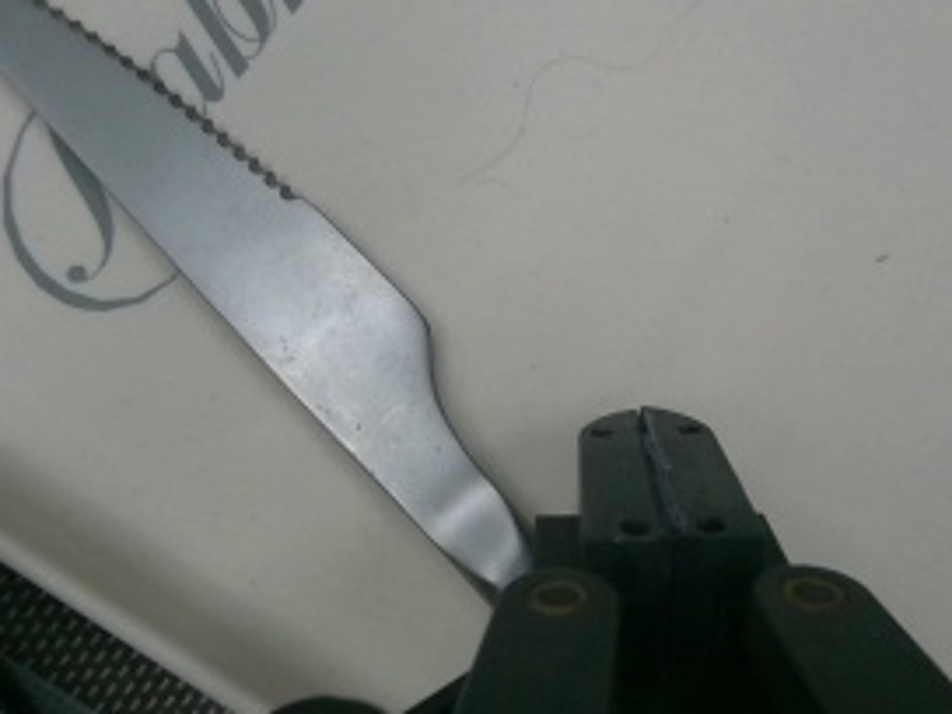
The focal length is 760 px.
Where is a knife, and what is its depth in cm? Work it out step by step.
Position in the image: (323, 316)
Edge pixels: (213, 305), (312, 211)
Size in pixels = sqrt((312 - 213)**2 + (305 - 211)**2) = 137 px
Actual size ~ 2.0 cm
Depth = focal length * actual size / size in pixels = 760 * 2.0 / 137 = 11.1 cm
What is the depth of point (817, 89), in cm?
12.5
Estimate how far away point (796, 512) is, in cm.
11.6
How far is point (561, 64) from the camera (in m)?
0.12
